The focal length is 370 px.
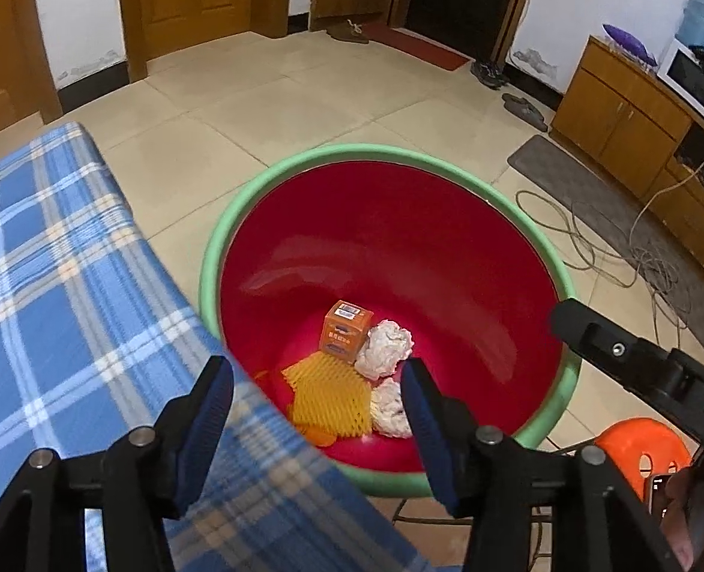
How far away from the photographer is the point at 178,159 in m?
1.04

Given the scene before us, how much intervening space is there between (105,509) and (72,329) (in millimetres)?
134

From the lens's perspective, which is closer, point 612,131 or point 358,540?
point 358,540

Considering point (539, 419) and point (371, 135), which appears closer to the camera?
point (539, 419)

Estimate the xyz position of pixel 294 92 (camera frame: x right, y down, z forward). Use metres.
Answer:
(-0.230, -0.811, 1.381)

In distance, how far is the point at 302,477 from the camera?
13.2 cm

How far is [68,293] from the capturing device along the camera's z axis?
153 millimetres

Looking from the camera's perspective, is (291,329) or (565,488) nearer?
(565,488)

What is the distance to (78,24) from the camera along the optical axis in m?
0.88

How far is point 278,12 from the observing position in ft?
5.37

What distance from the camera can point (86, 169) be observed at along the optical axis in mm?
205

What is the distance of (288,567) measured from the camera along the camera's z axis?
109mm

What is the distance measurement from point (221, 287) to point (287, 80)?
1544 millimetres

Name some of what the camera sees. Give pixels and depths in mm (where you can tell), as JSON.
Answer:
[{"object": "red doormat", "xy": [422, 44], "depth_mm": 2070}, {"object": "microwave", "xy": [695, 80]}, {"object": "wooden sideboard", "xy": [626, 125]}]

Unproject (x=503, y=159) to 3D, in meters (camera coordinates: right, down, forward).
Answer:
(0.617, -0.496, 1.336)

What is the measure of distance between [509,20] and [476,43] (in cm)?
33.8

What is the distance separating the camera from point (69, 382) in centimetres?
12.9

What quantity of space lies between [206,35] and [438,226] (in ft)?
6.73
